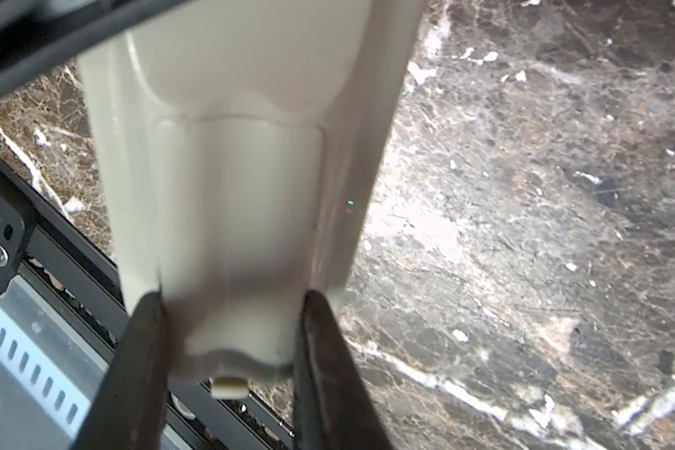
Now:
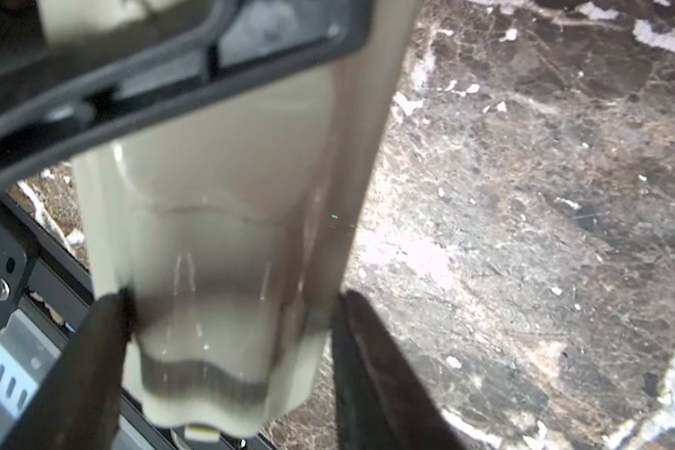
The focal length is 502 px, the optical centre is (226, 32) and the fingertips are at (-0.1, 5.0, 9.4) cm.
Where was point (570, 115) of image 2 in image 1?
[595, 85]
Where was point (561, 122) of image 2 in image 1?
[585, 92]
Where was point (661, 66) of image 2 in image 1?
out of view
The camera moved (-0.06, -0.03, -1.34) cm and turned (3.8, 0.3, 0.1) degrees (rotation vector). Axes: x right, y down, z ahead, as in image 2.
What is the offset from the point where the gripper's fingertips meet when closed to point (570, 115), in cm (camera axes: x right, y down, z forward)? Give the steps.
In image 1: (595, 85)
Lens distortion: small
Corrected for the turn = (595, 85) rotated by (-3.8, -0.3, -0.1) degrees = (594, 118)
Shift in x = 594 - 570 = 24 px
Pixels from centre = 594 - 226 = 368 px
Depth = (focal length * move right - pixels from centre * move ahead) / shift = (502 * (-0.06) - 368 * (-1.34)) / 24 = (-30.12 - (-493.12)) / 24 = 463 / 24 = 19.3 cm
Right of the camera ~ 13.2 cm
Down from the camera ~ 2.9 cm
Offset = (right, down, depth) - fingertips = (13.2, 2.9, 19.3) - (-0.1, 5.0, 9.4) = (13.3, -2.1, 9.9) cm
Would closing now pinch that exact spot? no
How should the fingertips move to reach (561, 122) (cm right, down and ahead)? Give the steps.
In image 1: (585, 92)
Lens distortion: small
Corrected for the turn = (585, 92) rotated by (-3.8, -0.3, -0.1) degrees = (585, 125)
Shift in x = 585 - 561 = 24 px
Pixels from centre = 585 - 226 = 359 px
Depth = (focal length * move right - pixels from centre * move ahead) / shift = (502 * (-0.06) - 359 * (-1.34)) / 24 = (-30.12 - (-481.06)) / 24 = 450.94 / 24 = 18.8 cm
Right of the camera ~ 12.6 cm
Down from the camera ~ 3.1 cm
Offset = (right, down, depth) - fingertips = (12.6, 3.1, 18.8) - (-0.1, 5.0, 9.4) = (12.7, -1.9, 9.4) cm
Would closing now pinch that exact spot? no
